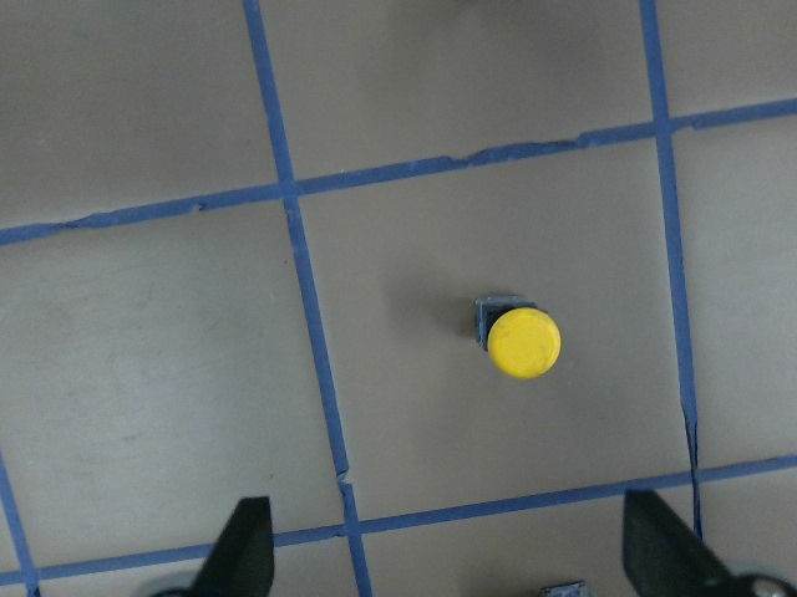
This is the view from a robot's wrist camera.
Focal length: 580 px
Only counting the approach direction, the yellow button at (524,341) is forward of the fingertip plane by 14.9 centimeters.
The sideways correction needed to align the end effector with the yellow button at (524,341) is 5.3 centimeters to the right.
